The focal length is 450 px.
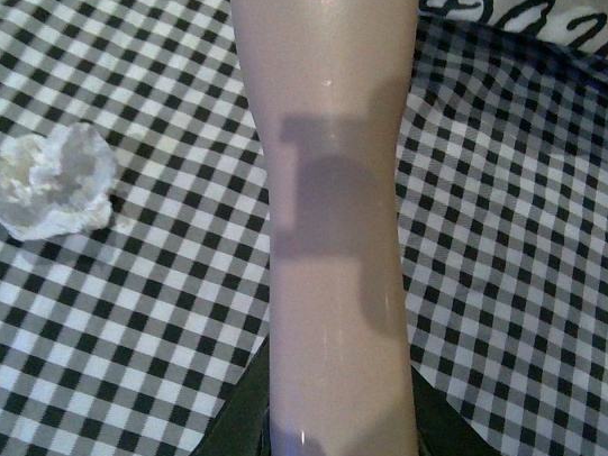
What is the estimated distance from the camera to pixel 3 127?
0.270m

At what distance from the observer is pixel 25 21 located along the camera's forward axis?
0.965 feet

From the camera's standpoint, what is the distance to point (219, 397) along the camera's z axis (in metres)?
0.250

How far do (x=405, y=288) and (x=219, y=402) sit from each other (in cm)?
13.9

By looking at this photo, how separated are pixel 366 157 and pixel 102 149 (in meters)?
0.214

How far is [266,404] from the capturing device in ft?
0.240

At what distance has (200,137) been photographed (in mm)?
299

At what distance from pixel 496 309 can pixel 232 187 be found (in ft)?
0.651

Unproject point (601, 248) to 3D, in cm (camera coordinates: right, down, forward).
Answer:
(22.6, 1.6, 34.6)

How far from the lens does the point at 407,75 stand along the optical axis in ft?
0.301

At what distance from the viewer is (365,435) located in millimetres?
67

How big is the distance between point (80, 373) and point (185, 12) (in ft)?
0.843

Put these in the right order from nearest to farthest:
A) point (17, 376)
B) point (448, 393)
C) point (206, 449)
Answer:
point (206, 449) → point (17, 376) → point (448, 393)

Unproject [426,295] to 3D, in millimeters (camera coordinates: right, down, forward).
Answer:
(82, 46, 301)

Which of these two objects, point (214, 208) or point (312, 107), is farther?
point (214, 208)

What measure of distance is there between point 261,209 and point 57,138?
12.6 centimetres

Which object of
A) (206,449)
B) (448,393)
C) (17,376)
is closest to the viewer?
(206,449)

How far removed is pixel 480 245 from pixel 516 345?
0.236ft

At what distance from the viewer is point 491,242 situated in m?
0.326

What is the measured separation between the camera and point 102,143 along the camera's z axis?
0.822 feet

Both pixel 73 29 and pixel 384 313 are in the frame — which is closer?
pixel 384 313

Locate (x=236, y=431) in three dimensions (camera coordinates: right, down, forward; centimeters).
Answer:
(-1.0, 3.1, 6.7)

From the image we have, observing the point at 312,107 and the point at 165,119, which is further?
the point at 165,119
